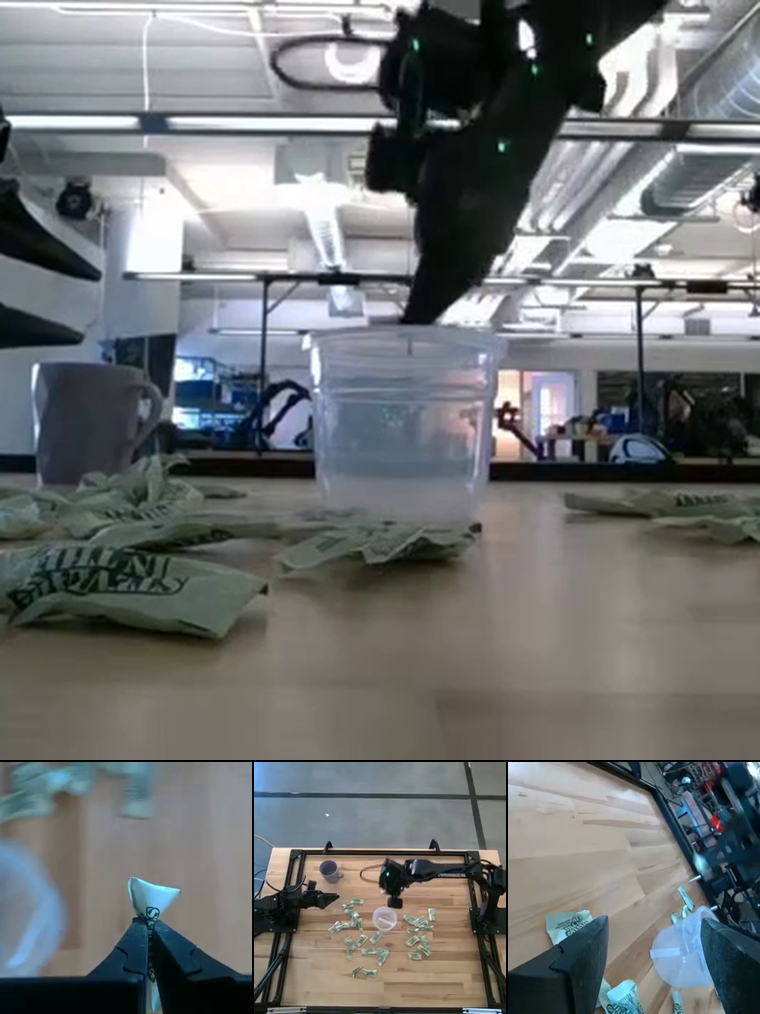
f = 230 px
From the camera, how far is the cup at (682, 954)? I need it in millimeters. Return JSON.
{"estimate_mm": 283}
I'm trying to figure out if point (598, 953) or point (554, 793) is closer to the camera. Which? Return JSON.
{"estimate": "point (598, 953)"}
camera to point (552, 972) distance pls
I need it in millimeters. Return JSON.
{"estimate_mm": 57}
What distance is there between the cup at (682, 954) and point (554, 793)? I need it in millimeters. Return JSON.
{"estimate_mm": 271}
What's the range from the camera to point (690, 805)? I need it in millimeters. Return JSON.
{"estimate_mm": 1726}
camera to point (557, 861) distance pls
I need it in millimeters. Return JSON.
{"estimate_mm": 255}
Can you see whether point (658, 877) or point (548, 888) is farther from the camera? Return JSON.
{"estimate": "point (658, 877)"}
